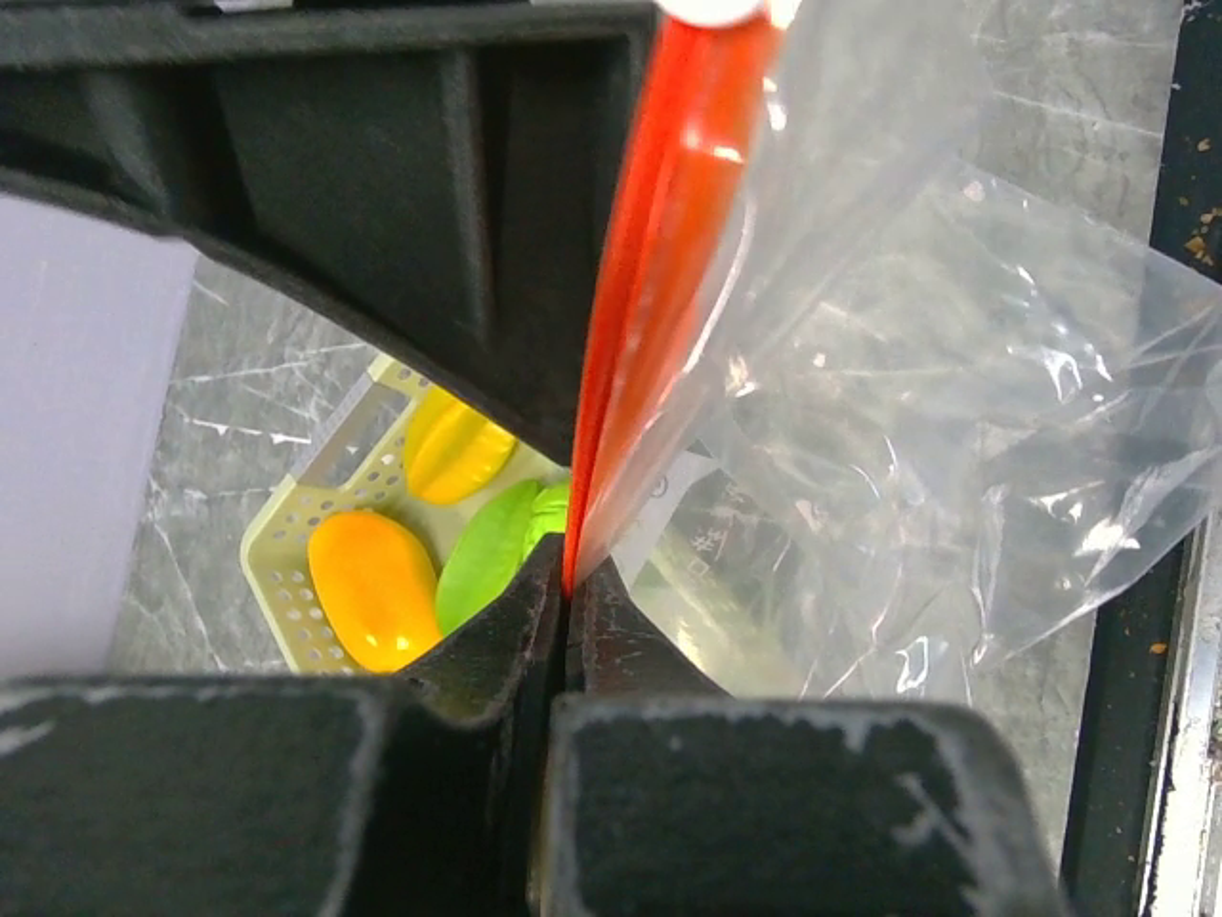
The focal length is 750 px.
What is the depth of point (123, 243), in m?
0.61
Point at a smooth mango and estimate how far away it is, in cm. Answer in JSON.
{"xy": [371, 568], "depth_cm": 43.8}
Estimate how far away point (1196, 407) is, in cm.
30.1
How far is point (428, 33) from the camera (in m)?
0.09
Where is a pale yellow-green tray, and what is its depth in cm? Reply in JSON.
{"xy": [371, 415], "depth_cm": 43.3}
